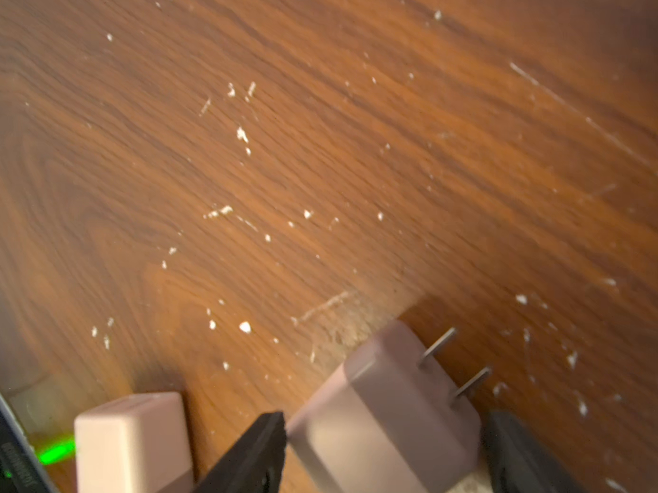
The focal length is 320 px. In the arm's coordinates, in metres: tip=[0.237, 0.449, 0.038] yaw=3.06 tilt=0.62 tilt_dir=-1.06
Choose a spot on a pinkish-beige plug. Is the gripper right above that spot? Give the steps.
Pinkish-beige plug: pixel (389, 432)
Where the gripper would land: (383, 435)
Error right in the image: about 0.005 m
Error up in the image: about 0.007 m
Image right, in the arm's axes = (cos(yaw), sin(yaw)) = (cos(3.06), sin(3.06)) = (-0.997, 0.082)
Image up, in the arm's axes = (-sin(yaw), cos(yaw)) = (-0.082, -0.997)
Move = error right * image right + error up * image up = 0.005 * (-0.997, 0.082) + 0.007 * (-0.082, -0.997) = (-0.006, -0.007) m
Target = tip + move = (0.237, 0.449) + (-0.006, -0.007) = (0.231, 0.442) m
Distance to move = sqrt((-0.006)^2 + (-0.007)^2) = 0.009 m
Lined up (within 0.02 m)? 0.009 < 0.02, so yes
